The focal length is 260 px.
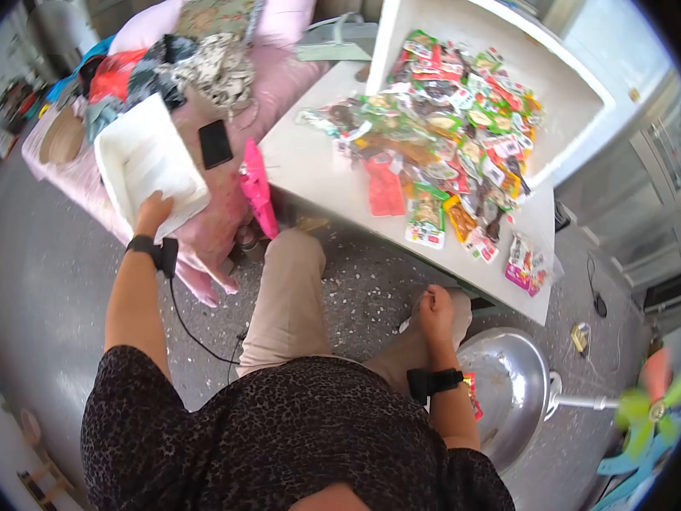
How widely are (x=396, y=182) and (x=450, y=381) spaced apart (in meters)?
0.394

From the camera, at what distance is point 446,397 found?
0.367 m

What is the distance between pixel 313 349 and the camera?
468 millimetres

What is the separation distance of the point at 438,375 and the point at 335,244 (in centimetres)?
64.7

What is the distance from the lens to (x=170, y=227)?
470 mm

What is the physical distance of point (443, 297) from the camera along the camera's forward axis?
44.9cm

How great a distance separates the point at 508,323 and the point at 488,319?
0.142m

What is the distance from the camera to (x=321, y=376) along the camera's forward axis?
0.934ft

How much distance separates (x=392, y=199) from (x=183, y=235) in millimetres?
455

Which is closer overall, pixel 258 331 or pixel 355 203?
pixel 258 331

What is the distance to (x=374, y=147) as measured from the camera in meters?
0.553

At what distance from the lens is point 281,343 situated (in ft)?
1.463

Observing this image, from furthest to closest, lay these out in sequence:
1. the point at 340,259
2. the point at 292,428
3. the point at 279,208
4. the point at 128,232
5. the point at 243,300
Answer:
the point at 340,259 → the point at 243,300 → the point at 279,208 → the point at 128,232 → the point at 292,428

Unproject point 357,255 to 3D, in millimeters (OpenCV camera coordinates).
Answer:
(62, -1, 968)

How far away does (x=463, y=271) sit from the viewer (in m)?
0.494

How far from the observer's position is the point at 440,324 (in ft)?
1.414

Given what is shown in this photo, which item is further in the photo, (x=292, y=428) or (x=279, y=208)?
(x=279, y=208)

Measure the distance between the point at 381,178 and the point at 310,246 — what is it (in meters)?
0.199

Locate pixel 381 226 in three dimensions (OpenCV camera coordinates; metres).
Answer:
(0.079, -0.055, 0.495)

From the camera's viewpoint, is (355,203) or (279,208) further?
(279,208)

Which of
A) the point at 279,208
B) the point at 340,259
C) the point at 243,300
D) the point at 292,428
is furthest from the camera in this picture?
the point at 340,259

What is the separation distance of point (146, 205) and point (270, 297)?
12.37 inches

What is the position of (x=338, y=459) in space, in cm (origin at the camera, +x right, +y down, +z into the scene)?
(0.2, 17.4, 17.3)
